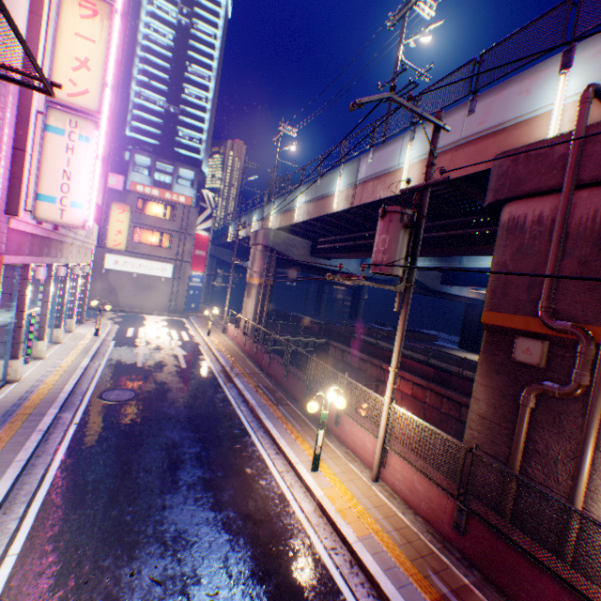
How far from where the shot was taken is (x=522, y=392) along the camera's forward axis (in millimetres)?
6609

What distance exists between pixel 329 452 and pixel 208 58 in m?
71.6

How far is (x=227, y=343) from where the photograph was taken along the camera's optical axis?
22.3m

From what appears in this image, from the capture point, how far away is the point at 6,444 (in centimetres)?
733

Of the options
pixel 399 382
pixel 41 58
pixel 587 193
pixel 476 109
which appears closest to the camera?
pixel 587 193

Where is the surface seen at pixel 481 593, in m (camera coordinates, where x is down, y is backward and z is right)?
(5.29, -5.41, 3.26)

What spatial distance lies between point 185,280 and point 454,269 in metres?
32.3

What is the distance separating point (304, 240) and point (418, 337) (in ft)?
87.6

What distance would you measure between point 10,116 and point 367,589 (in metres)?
13.3

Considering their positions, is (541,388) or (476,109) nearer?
(541,388)

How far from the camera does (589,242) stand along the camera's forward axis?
6105mm

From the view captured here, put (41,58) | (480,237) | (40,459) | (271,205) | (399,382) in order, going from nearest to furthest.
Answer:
(40,459), (41,58), (480,237), (399,382), (271,205)

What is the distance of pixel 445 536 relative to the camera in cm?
651

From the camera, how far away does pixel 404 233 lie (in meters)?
7.26

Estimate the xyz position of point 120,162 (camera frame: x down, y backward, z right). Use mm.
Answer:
(-24049, -52531, -31437)

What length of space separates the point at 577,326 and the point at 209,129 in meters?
66.4

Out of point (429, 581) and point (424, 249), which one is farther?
point (424, 249)

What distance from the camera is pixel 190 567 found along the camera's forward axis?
525cm

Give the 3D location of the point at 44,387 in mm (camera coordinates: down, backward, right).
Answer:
(3067, -10609, -9035)

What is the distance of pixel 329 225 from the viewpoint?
2042 centimetres

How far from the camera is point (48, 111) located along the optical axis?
8.83 meters

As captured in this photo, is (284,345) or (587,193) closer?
(587,193)

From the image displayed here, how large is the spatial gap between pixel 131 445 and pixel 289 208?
18.0 meters
